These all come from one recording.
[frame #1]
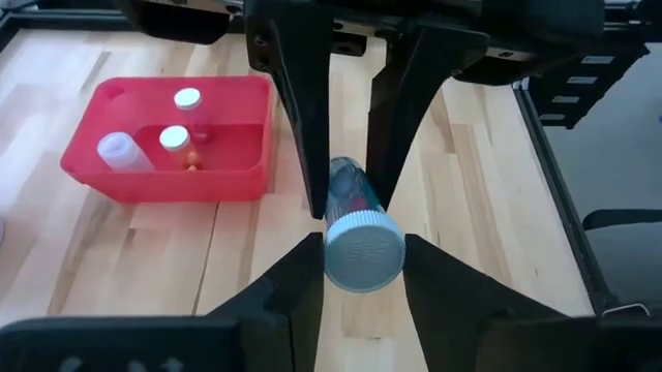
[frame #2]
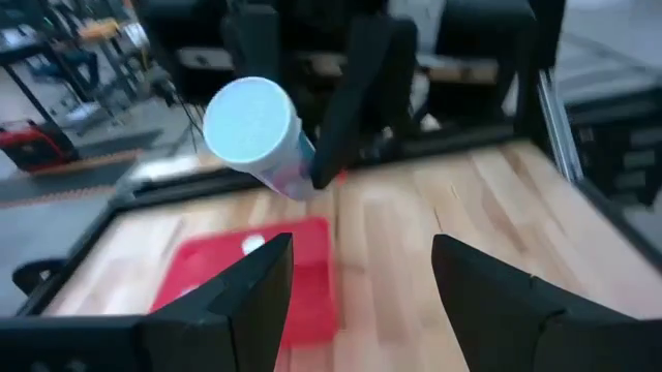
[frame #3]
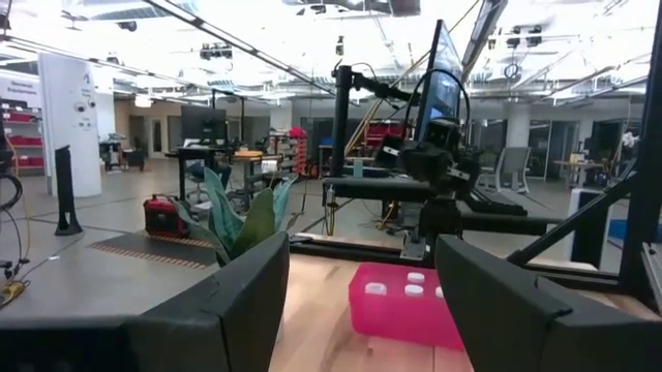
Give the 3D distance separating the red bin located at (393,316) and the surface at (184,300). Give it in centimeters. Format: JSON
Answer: {"answer_cm": 38.3}
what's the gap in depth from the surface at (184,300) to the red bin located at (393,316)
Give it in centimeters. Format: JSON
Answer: {"answer_cm": 34.4}
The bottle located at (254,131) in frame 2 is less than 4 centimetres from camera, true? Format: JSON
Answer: {"answer": false}
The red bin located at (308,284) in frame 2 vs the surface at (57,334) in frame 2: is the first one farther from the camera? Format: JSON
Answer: {"answer": true}
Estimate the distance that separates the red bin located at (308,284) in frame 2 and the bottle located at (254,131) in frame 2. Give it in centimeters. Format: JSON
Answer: {"answer_cm": 32.0}
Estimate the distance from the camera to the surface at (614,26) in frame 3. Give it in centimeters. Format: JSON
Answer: {"answer_cm": 376.2}
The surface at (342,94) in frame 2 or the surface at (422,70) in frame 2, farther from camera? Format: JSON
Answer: {"answer": "surface at (422,70) in frame 2"}
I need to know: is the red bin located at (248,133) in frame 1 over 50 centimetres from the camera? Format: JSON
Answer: {"answer": false}
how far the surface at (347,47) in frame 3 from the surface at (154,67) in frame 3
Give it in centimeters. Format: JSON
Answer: {"answer_cm": 270.9}
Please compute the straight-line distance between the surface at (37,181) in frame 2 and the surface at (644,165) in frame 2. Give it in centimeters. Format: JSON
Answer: {"answer_cm": 372.1}
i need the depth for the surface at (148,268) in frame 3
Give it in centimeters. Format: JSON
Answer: {"answer_cm": 237.9}
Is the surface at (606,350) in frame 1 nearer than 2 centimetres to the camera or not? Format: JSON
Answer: {"answer": false}
